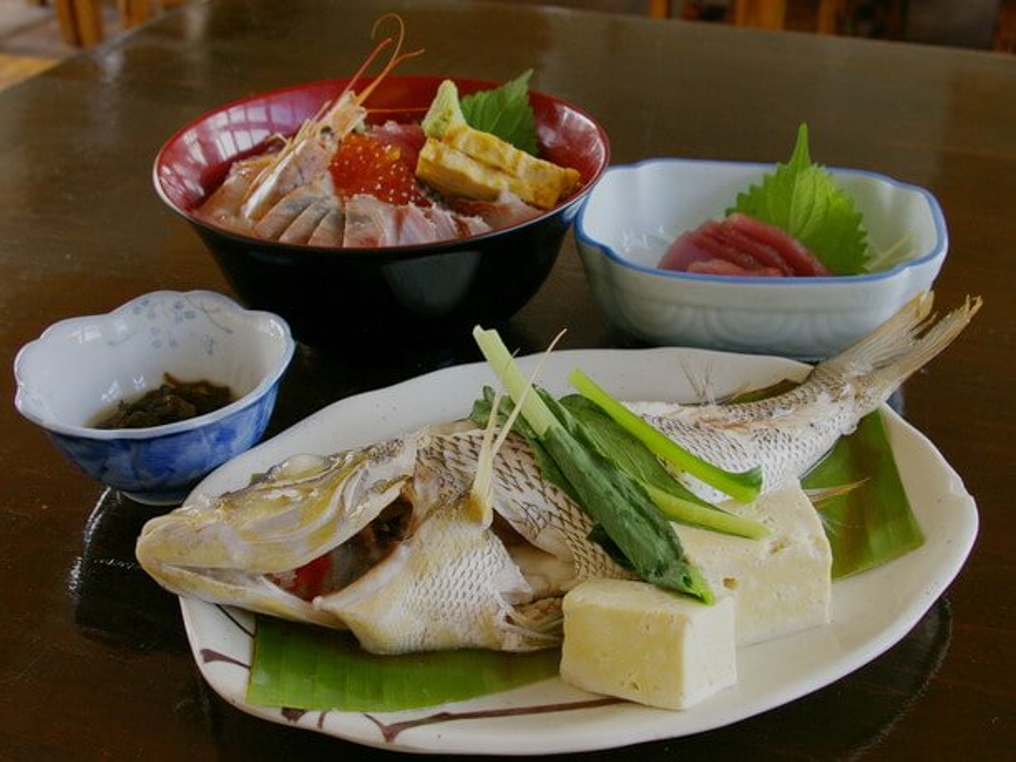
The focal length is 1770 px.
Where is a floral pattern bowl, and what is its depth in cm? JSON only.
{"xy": [141, 367], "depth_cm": 65.3}
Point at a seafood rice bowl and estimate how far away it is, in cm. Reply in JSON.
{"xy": [364, 231], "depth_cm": 65.4}
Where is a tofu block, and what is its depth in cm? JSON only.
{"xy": [646, 643], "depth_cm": 52.5}
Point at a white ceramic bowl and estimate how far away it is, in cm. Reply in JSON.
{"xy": [746, 302], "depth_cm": 67.3}
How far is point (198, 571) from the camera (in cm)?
54.9
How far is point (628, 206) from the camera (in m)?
0.780
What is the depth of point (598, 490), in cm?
56.1
